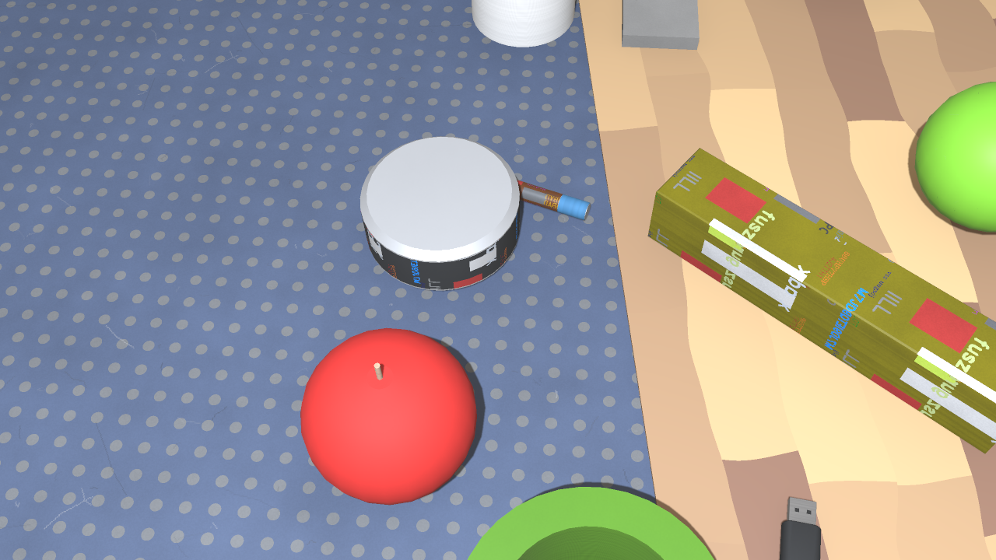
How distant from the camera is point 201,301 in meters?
0.520

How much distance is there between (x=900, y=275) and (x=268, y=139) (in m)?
0.361

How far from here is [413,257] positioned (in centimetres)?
49.5

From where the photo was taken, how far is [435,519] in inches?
17.74

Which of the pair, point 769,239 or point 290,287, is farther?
point 290,287

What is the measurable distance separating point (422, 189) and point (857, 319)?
0.745 feet

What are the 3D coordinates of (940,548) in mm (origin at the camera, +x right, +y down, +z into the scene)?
(199, 121, 437)

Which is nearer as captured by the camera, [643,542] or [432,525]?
[643,542]

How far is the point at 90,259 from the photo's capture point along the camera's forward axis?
536 millimetres

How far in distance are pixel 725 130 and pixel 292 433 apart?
1.001 ft

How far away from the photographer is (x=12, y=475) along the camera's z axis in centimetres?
46.6

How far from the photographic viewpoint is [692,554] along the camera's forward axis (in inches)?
15.30

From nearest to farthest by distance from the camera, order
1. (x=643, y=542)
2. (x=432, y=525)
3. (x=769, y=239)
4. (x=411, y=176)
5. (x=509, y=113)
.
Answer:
(x=643, y=542), (x=432, y=525), (x=769, y=239), (x=411, y=176), (x=509, y=113)

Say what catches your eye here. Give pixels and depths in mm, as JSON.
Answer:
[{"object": "can", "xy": [441, 212], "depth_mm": 506}]

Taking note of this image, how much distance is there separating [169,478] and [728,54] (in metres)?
0.413

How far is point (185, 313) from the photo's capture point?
1.693 feet

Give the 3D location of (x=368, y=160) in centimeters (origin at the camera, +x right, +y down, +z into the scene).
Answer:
(-7.6, -7.0, 57.3)

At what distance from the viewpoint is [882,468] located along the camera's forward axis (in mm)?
458
